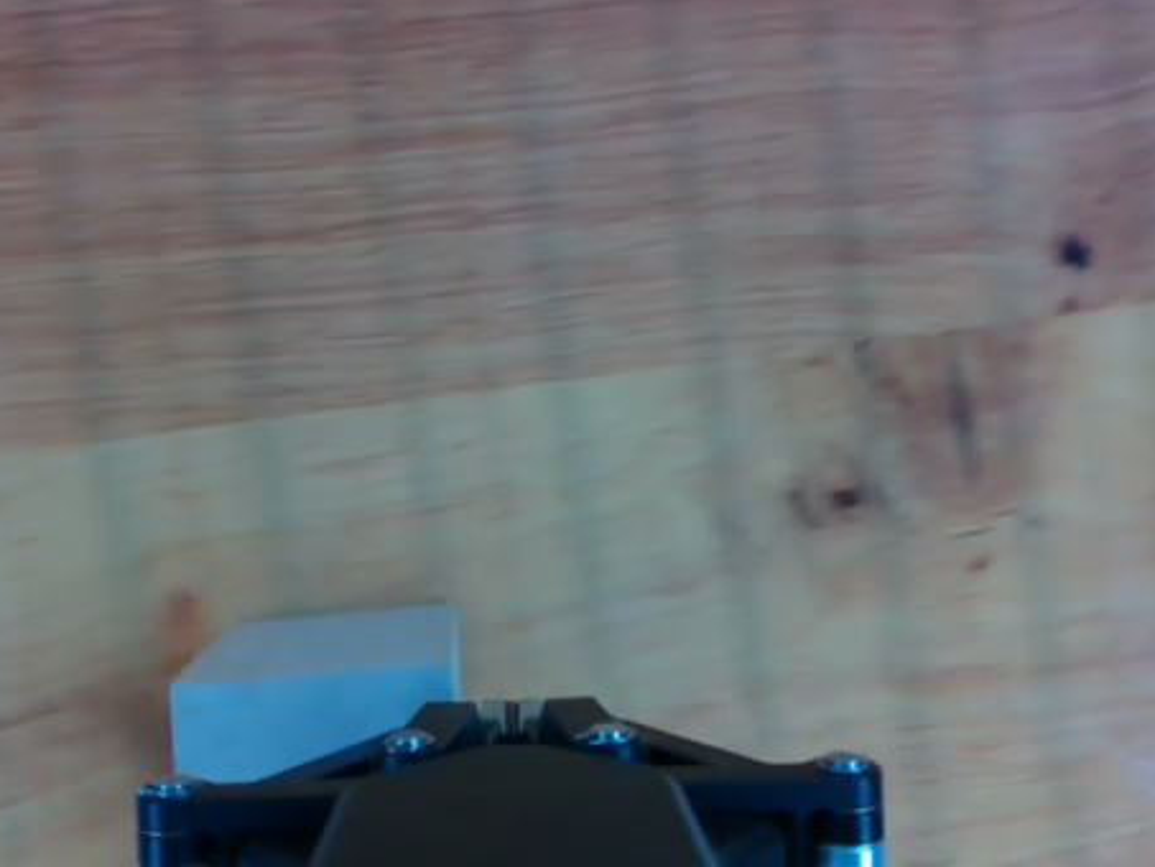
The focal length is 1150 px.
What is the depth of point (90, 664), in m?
0.304
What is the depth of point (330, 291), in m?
0.303
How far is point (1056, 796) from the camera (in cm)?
31.8
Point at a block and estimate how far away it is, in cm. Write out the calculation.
Pixel: (312, 684)
Endpoints: (172, 708), (456, 680)
Size in the image = √((456 − 172)² + (708 − 680)²) = 285 px
Real size ≈ 5.8 cm
Distance = focal length × real size / size in the image = 1150 × 5.8 / 285 = 23.4 cm
